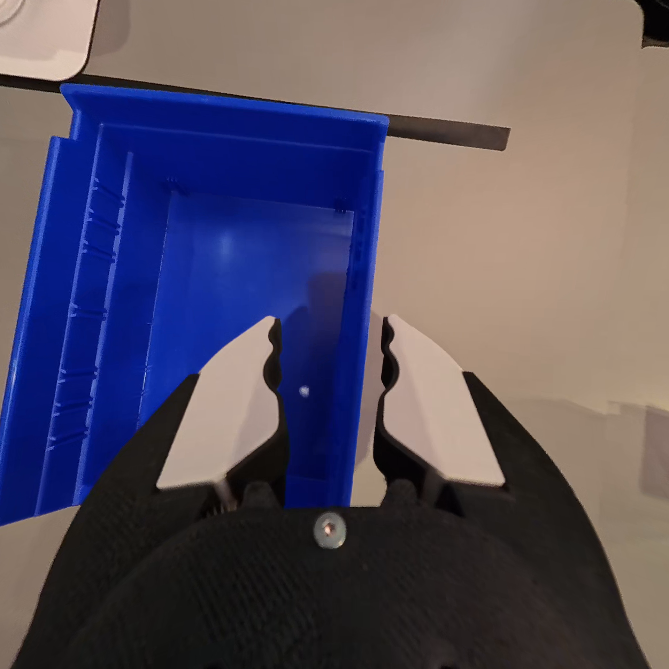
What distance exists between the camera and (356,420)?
166 mm

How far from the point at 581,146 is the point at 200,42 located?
40.2 cm

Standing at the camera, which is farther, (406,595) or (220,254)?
(220,254)

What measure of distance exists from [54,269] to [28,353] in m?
0.06

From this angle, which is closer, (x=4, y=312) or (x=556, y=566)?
(x=556, y=566)

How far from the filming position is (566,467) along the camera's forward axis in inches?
10.37

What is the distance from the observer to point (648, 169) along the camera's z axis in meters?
0.31

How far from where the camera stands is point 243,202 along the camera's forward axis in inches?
10.94

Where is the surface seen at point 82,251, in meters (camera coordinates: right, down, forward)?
(-0.179, -0.059, 0.200)

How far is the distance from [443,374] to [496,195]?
270mm

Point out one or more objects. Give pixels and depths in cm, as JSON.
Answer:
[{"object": "black strip", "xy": [452, 133], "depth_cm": 28.2}, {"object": "grey table", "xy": [507, 253], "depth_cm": 27.5}, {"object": "white base plate", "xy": [39, 39], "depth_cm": 28.7}]

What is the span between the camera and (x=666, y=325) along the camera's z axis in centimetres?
29.8

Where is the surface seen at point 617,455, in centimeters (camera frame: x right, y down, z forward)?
(29.4, 12.6, 29.2)

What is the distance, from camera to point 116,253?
22.6cm

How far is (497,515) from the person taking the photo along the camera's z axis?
0.06 metres

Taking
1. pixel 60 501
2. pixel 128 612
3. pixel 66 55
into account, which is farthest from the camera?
pixel 66 55

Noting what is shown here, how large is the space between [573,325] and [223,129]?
345 millimetres

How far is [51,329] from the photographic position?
187mm
